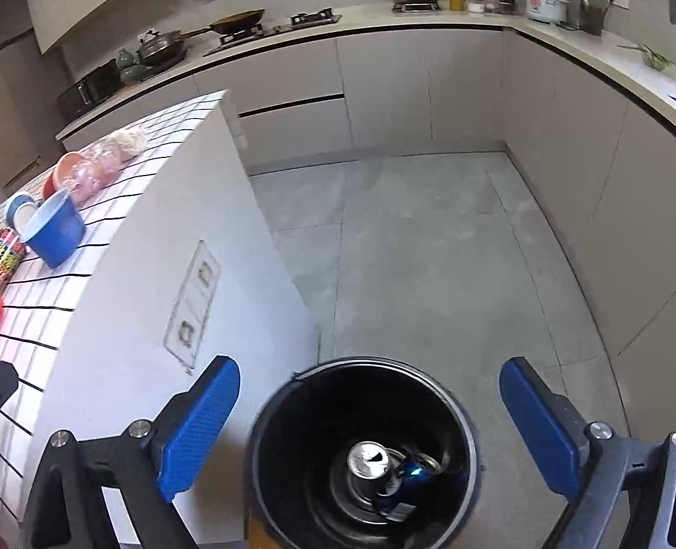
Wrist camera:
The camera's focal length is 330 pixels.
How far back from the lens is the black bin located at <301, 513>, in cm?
33.9 cm.
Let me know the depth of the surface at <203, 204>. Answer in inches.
19.1 in.
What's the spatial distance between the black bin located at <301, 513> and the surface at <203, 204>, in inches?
18.5 in.
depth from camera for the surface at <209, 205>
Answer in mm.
509 mm.
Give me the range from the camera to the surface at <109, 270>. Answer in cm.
26.9 cm.
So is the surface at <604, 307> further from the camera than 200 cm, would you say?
No.
